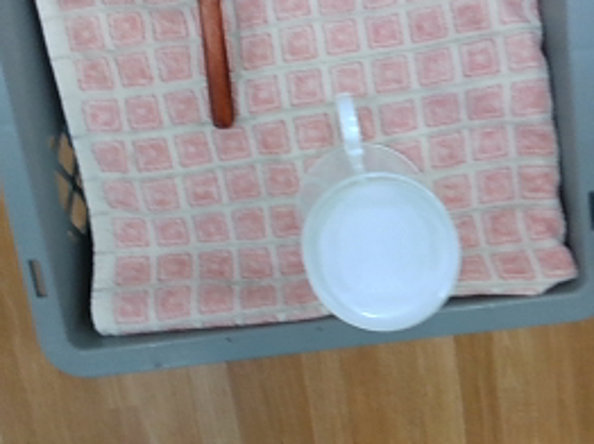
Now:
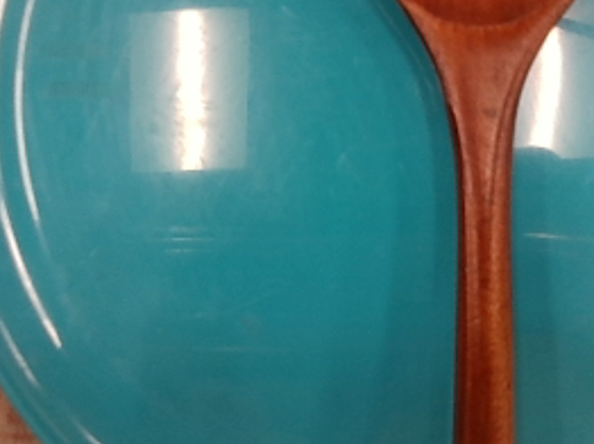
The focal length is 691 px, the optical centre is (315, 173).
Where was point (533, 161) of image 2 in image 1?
out of view
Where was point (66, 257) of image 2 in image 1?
out of view
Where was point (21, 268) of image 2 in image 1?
out of view
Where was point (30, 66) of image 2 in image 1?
out of view
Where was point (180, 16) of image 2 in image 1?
out of view
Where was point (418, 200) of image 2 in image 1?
out of view
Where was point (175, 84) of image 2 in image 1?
out of view
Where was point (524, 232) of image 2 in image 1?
out of view
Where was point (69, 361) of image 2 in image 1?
out of view
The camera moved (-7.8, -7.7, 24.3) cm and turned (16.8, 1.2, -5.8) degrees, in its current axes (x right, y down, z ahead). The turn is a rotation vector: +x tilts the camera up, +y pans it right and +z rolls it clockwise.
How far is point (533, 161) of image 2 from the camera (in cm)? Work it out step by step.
Same point in image 1: out of view, so can't triangulate
Depth by eye: about 11.8 cm
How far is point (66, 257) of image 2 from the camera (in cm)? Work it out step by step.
Same point in image 1: out of view, so can't triangulate
Depth by eye: about 12.0 cm
